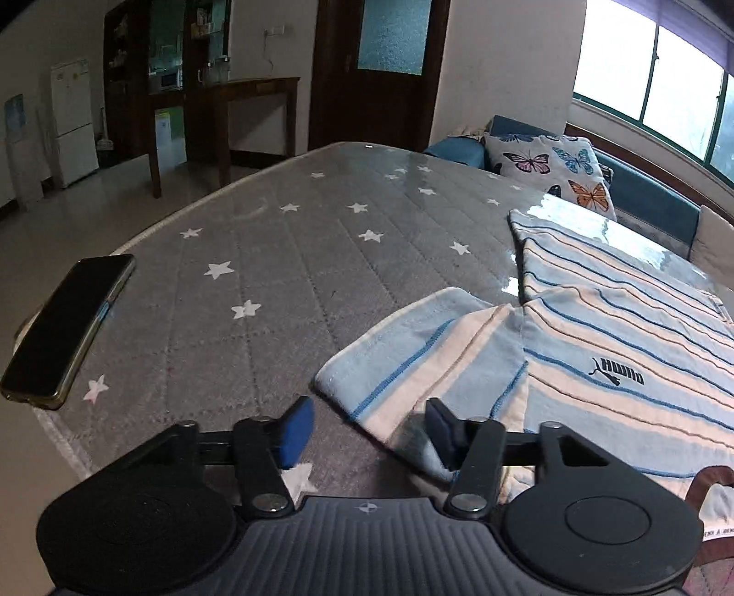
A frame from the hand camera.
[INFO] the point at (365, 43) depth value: 1.825 m
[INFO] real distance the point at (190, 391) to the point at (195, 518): 0.134 m
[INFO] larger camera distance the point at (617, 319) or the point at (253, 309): the point at (617, 319)
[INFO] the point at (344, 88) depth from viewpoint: 1.996 m
